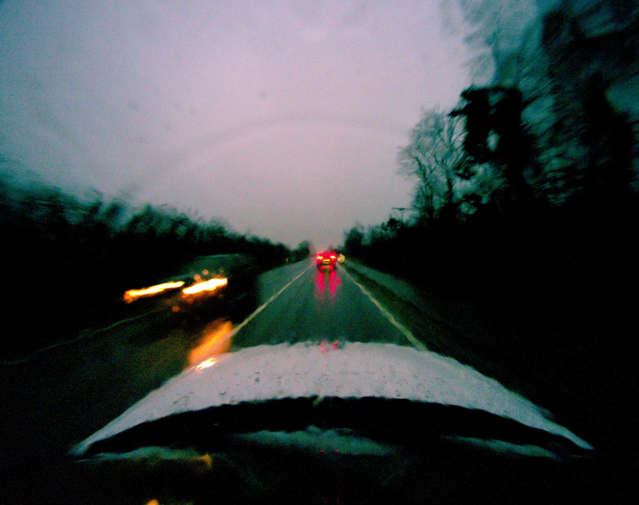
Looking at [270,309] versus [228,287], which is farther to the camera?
[228,287]

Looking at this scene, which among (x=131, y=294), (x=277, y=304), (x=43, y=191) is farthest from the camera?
(x=43, y=191)

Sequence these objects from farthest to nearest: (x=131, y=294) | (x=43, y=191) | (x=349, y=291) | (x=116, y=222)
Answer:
(x=116, y=222) > (x=43, y=191) > (x=131, y=294) > (x=349, y=291)

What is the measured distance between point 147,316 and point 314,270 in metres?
15.4

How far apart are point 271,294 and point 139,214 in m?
22.2

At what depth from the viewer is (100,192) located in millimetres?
20060

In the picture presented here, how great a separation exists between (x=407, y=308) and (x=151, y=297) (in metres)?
13.5

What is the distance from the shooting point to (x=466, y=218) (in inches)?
1248

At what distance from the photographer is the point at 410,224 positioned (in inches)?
1750

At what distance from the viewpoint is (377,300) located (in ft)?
24.3

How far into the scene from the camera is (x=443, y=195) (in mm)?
30443

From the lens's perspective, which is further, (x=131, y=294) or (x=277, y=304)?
(x=131, y=294)

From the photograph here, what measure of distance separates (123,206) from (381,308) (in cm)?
2858

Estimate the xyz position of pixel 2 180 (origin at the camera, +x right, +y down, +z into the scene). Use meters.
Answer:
(-19.73, -4.27, 14.66)

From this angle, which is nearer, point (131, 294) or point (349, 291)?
point (349, 291)

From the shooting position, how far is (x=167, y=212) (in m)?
29.3

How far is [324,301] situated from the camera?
7.41 meters

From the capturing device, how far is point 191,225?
102 feet

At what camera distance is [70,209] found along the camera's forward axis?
19.1m

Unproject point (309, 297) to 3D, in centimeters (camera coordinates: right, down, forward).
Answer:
(-52, 157, 825)

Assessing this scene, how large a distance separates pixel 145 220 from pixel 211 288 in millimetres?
23582

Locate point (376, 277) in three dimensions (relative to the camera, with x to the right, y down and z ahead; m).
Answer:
(3.55, 1.79, 16.25)

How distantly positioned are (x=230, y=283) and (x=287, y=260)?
98.7 feet
